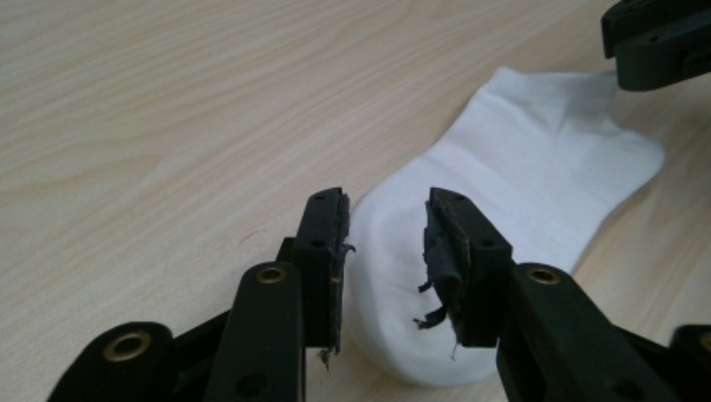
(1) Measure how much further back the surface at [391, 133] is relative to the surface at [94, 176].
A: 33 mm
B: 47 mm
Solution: A
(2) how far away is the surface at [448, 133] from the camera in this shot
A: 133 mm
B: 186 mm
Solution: B
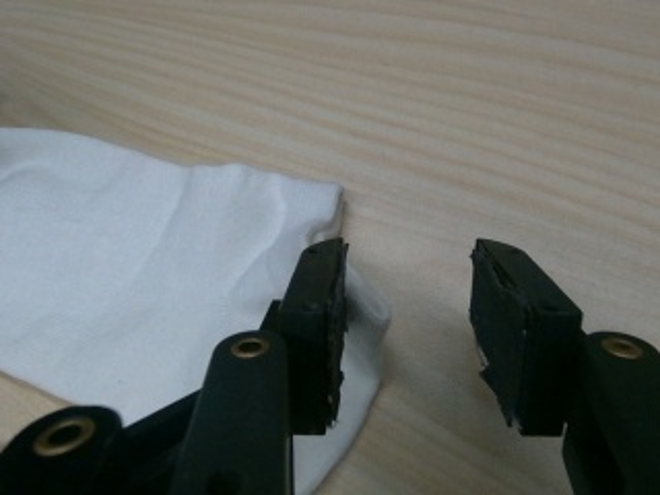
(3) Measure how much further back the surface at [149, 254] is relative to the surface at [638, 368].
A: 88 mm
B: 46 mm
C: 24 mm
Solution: A
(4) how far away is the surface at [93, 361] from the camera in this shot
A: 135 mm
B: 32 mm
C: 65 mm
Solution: A
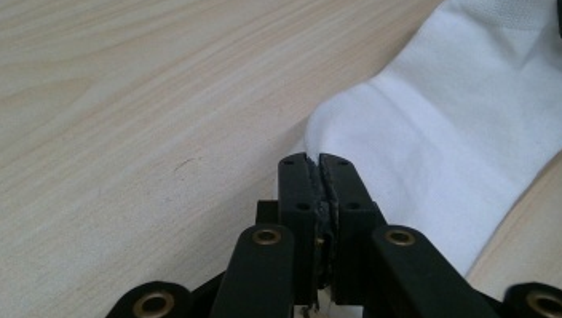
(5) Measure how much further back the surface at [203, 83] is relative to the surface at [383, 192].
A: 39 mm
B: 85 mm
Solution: A
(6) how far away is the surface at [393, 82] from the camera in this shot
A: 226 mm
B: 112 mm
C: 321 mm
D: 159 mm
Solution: D
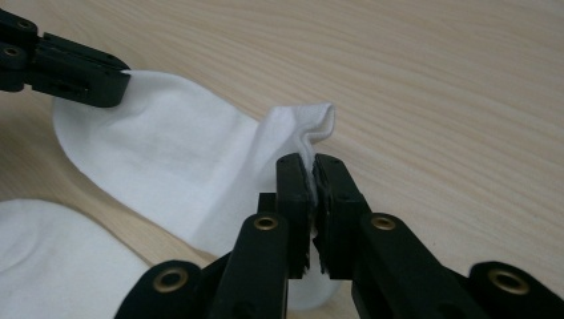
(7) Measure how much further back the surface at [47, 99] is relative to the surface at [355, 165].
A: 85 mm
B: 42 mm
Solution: B
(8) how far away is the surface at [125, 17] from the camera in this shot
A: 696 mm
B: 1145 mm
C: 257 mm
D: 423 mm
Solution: C
